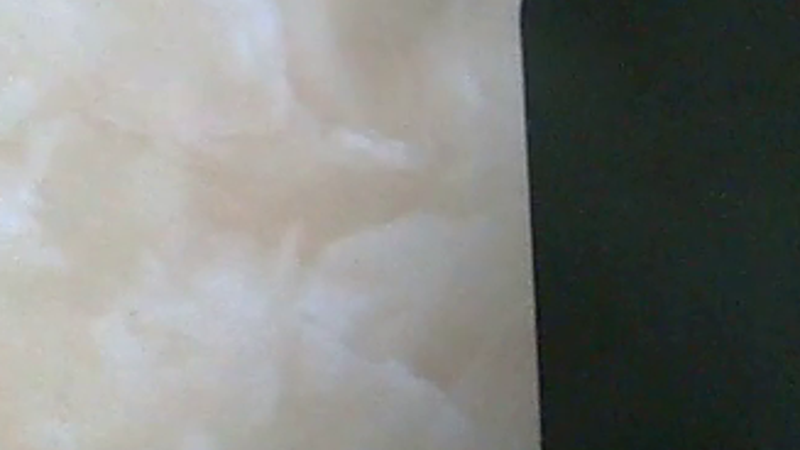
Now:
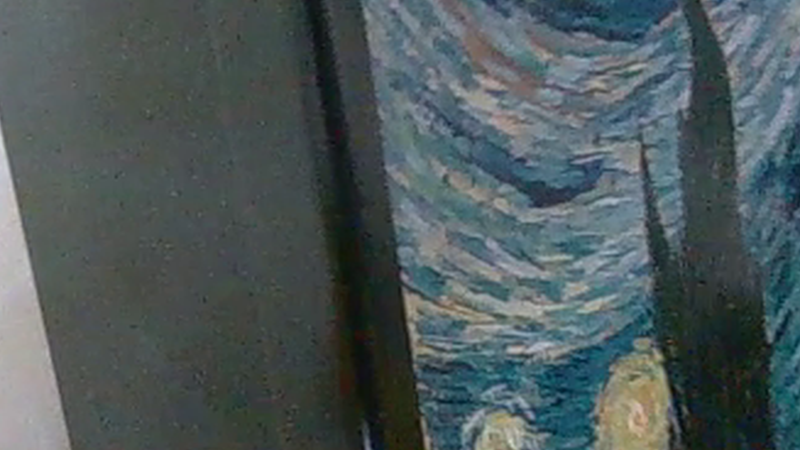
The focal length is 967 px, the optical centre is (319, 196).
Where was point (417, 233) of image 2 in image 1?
out of view
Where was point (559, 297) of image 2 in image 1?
out of view
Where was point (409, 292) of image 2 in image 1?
out of view
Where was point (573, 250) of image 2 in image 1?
out of view
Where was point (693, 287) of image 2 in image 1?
out of view
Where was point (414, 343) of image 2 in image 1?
out of view
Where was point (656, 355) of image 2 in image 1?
out of view
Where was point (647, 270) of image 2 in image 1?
out of view
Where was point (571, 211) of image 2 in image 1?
out of view
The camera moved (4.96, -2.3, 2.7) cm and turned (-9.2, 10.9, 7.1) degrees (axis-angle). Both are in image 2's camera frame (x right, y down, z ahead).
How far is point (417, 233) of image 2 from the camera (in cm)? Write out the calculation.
Same point in image 1: out of view, so can't triangulate
Estimated depth ≈ 8.2 cm
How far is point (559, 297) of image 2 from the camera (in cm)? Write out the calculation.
Same point in image 1: out of view, so can't triangulate
Estimated depth ≈ 9.4 cm
